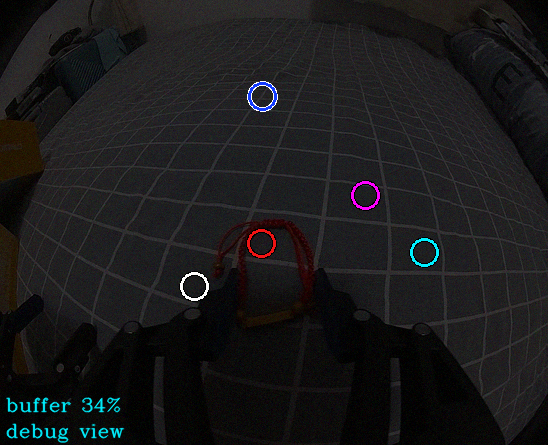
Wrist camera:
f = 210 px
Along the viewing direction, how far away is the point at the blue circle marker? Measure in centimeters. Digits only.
25.8

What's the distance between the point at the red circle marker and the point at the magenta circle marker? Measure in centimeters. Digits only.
9.0

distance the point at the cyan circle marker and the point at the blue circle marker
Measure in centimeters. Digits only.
27.2

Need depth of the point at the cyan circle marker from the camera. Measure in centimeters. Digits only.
12.8

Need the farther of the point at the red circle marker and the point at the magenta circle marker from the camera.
point at the magenta circle marker

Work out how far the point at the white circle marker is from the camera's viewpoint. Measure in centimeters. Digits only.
11.7

